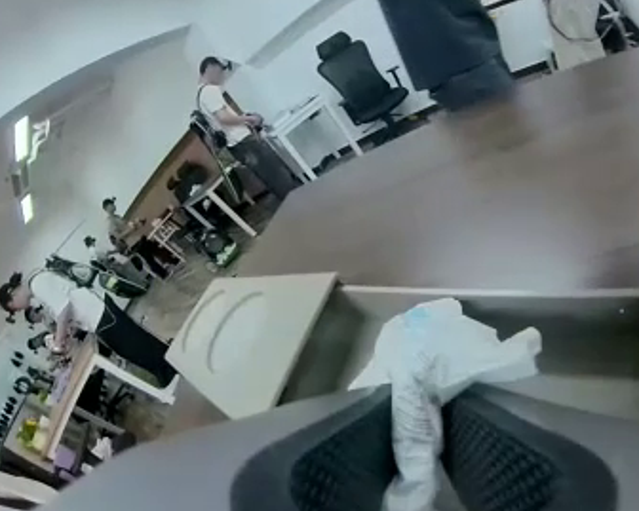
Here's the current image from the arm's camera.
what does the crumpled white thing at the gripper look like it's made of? It looks like thin, soft material such as cloth or tissue.
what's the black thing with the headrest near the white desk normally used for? It's an office chair, used for sitting at a desk.
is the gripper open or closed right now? It looks closed on the crumpled white material, which is pinched between the two dark fingers.
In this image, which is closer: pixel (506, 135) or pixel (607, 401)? Pixel (607, 401) is nearer the lens.
